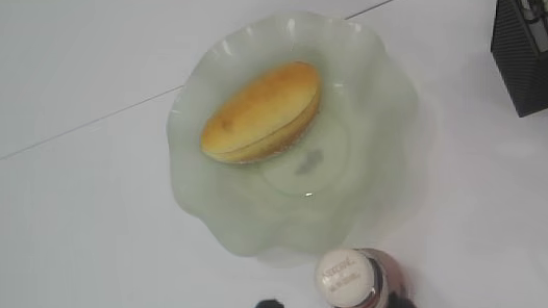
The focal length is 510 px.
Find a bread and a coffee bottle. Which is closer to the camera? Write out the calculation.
Bread: pixel (263, 110), depth ≈ 42.8 cm
Coffee bottle: pixel (352, 284), depth ≈ 27.5 cm
Compare the depths: 27.5 < 42.8
Closer to the camera: coffee bottle
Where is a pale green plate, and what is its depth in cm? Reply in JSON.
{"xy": [221, 203], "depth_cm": 44.7}
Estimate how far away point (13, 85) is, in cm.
58.3
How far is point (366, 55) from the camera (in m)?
0.441
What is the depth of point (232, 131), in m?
0.431
